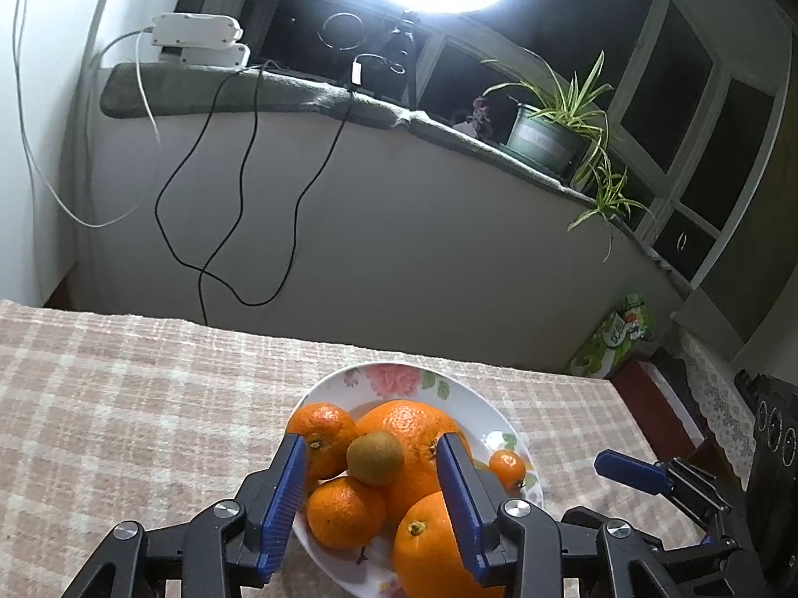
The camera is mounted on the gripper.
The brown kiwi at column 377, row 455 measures 0.026 metres across.
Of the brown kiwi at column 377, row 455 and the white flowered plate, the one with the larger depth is the white flowered plate.
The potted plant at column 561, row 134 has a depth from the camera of 0.486 metres.
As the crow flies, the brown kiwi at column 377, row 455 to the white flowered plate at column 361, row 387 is 0.094 metres.
